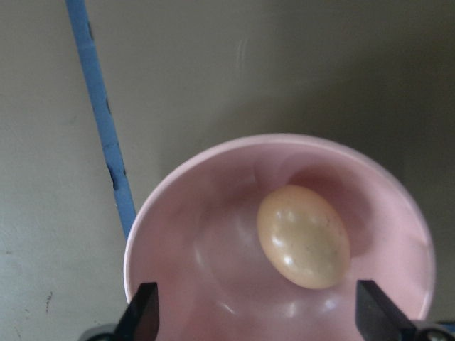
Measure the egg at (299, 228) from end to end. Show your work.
Actual size ≈ 5.4 cm
Edges: (279, 188), (328, 286)
Apparent size = √((328 − 279)² + (286 − 188)²) = 110 px
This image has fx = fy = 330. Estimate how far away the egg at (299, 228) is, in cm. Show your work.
Depth = focal length × actual size / apparent size = 330 × 5.4 / 110 = 16.2 cm
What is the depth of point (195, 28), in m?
0.170
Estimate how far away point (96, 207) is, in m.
0.199
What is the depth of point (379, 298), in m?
0.127
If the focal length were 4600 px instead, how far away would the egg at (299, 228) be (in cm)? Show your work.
Depth = focal length × actual size / apparent size = 4600 × 5.4 / 110 = 225.8 cm
